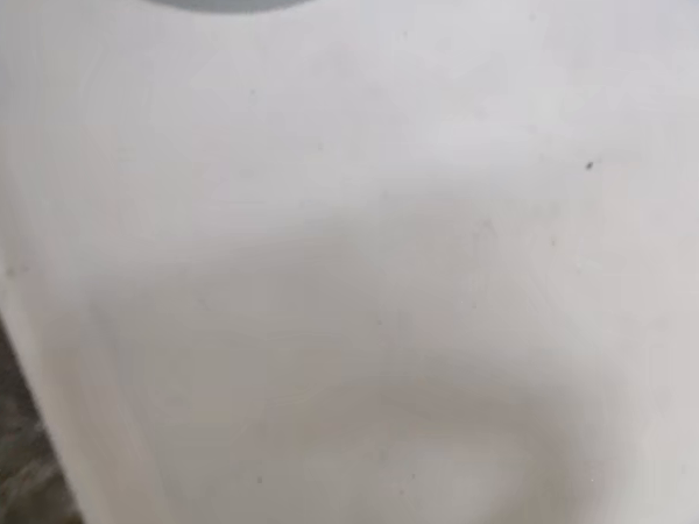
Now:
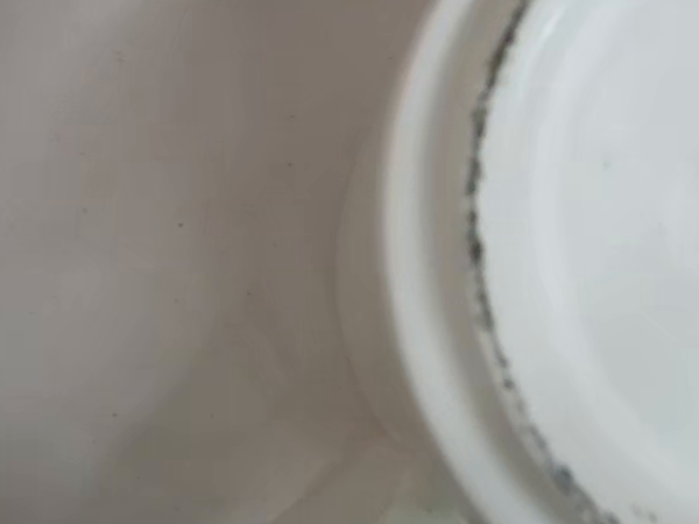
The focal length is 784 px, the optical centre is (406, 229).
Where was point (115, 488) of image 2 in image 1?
out of view
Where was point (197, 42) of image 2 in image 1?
out of view
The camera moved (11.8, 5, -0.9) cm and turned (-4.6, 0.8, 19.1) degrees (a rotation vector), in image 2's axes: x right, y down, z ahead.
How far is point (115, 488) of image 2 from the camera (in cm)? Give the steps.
In image 1: out of view, so can't triangulate
Depth: about 13.9 cm
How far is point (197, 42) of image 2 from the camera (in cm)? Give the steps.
In image 1: out of view, so can't triangulate
Depth: about 14.9 cm
